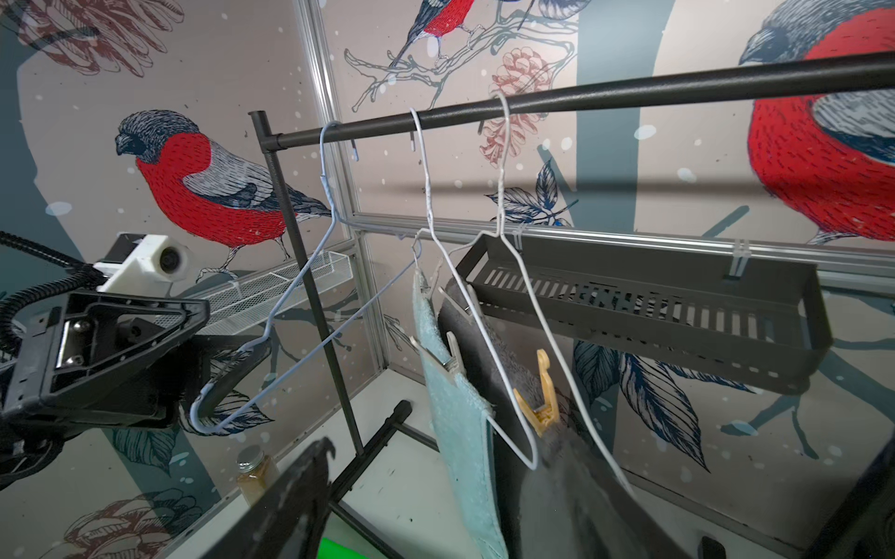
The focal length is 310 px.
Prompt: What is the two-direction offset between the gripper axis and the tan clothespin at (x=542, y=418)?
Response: right: 71 mm, down: 105 mm

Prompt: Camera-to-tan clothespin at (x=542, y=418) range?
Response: ~235 mm

